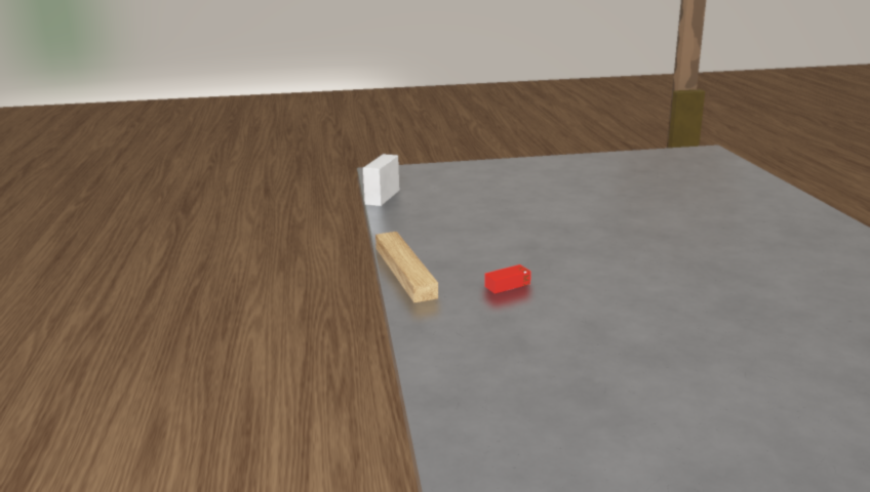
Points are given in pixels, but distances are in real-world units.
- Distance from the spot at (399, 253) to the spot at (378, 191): 10.3 in
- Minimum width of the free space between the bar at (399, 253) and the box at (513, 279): 2.7 in
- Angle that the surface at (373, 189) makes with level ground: 90 degrees
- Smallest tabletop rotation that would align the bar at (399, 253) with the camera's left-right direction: 71 degrees
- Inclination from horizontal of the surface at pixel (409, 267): 0 degrees
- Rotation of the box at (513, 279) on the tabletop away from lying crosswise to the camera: 29 degrees
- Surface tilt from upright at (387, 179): 0 degrees
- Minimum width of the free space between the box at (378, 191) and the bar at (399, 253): 7.0 in
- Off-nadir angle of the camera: 67 degrees
